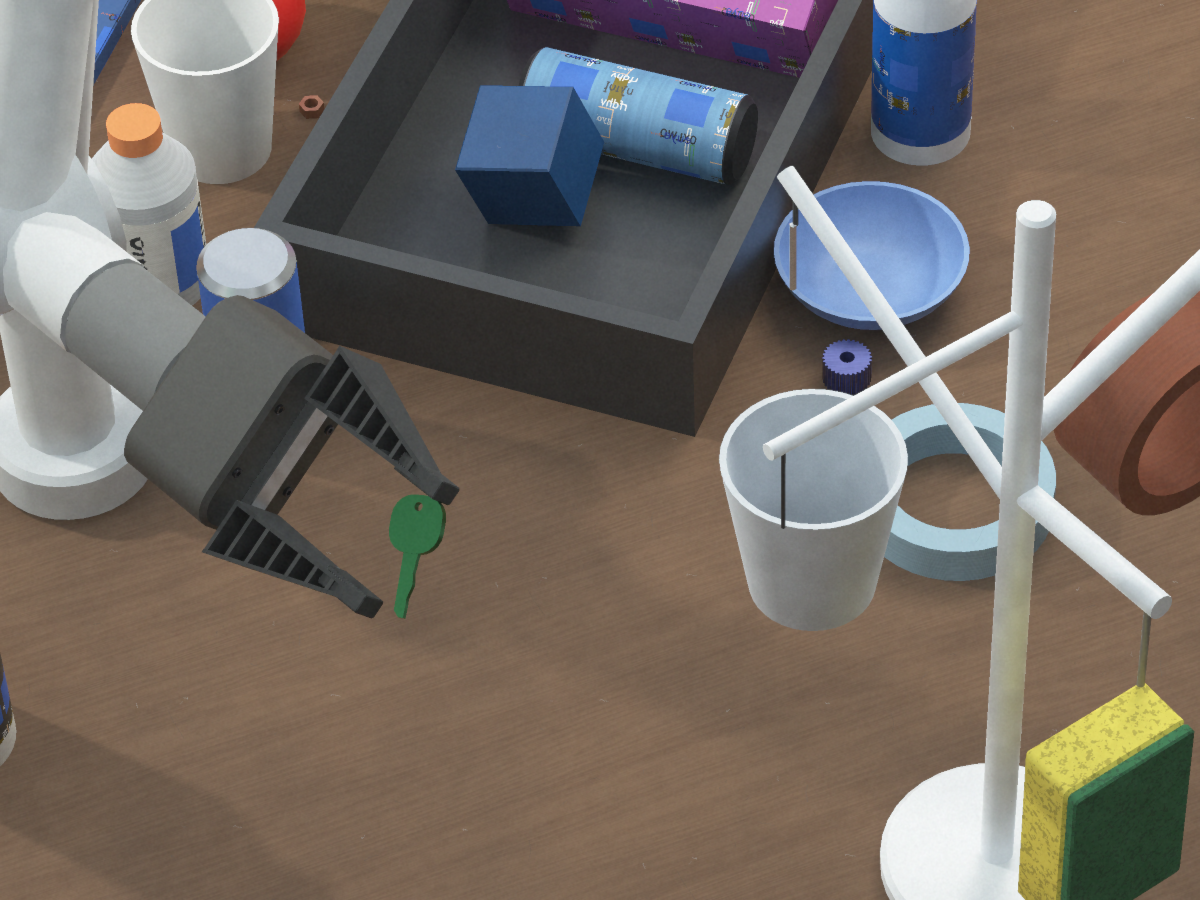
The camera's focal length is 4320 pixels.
What's the depth of the bowl at column 887, row 245 in this frame? (Unit: metres) Number only. -> 2.46
Let me know the depth of the point at column 1017, row 306. (Unit: metres) Number only. -> 1.86
How far would I have to move to get from the bowl at column 887, row 245 to the nut at column 311, row 103 in a straight line? (Unit: metres) Number only. -> 0.36
So how far away from us is the key at column 414, row 540 in this picture? (Unit: metres) Number only. -> 1.89
How far from the camera would you say the nut at column 311, row 103 is? (Unit: metres) Number only. -> 2.56
Determine whether the point at column 19, row 841 is located at a distance greater than 1.3 meters from the camera. (Y/N) -> Y
I want the depth gap: how far behind the point at column 1094, row 464 is the point at column 173, row 102? (Unit: metres) Number only. -> 0.44
